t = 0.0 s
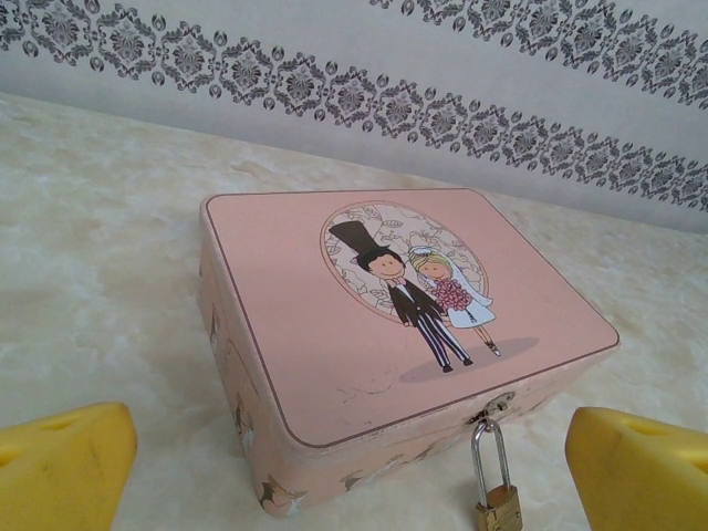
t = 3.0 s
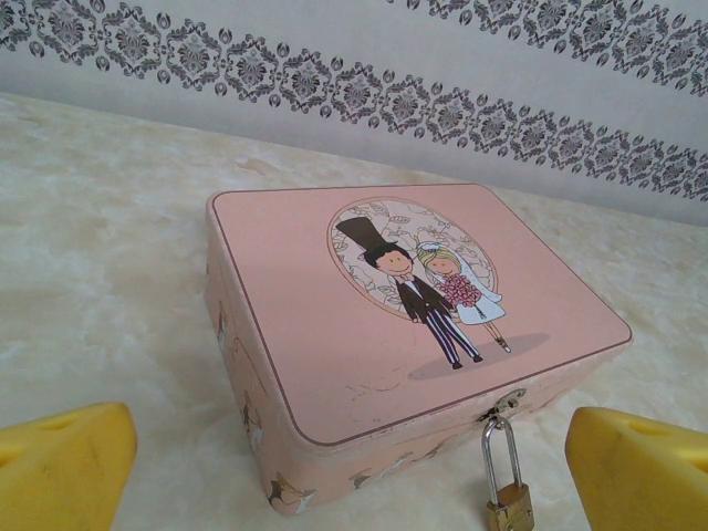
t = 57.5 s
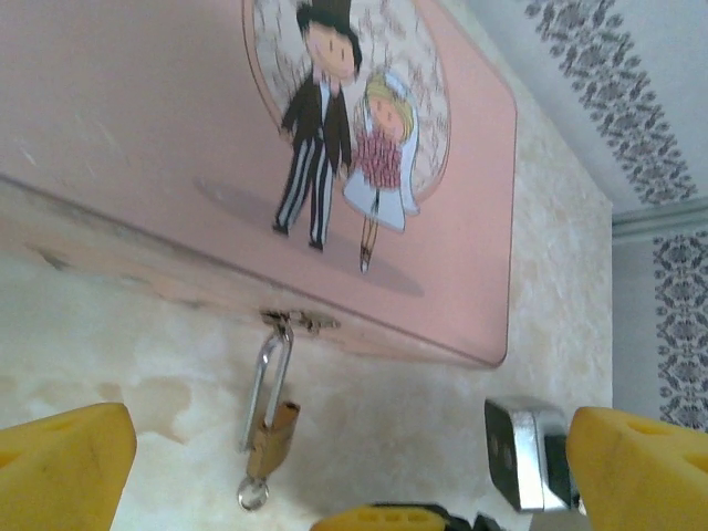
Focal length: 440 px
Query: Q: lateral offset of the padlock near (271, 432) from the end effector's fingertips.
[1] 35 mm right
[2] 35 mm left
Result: 2
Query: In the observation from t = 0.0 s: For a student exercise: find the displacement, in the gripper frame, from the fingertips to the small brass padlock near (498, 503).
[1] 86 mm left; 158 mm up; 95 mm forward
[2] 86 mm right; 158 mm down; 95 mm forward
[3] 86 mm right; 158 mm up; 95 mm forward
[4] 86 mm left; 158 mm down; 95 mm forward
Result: 2
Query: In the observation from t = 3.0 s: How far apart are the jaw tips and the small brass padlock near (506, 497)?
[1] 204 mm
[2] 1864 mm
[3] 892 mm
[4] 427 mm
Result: 1
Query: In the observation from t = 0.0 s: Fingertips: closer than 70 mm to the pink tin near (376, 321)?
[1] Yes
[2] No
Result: 2
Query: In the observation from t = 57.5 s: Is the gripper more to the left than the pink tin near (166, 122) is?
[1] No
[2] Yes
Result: 1
